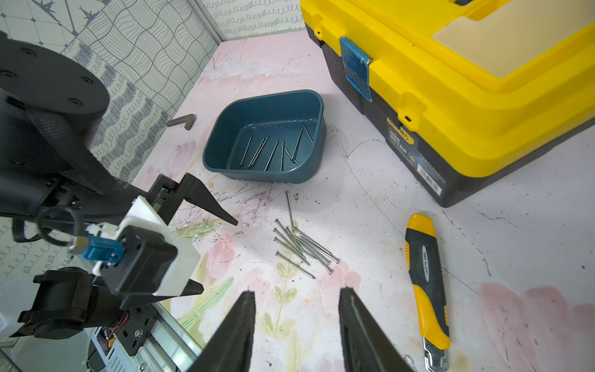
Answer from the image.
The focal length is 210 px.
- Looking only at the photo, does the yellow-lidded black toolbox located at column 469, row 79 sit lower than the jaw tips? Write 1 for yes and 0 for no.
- 0
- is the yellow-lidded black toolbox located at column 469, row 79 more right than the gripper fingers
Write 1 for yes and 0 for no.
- 1
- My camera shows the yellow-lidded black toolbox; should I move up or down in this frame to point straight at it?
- up
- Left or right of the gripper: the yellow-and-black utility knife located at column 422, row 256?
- right
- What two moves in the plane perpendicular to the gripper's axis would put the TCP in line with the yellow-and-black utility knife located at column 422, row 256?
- 15.1 cm right / 9.8 cm down
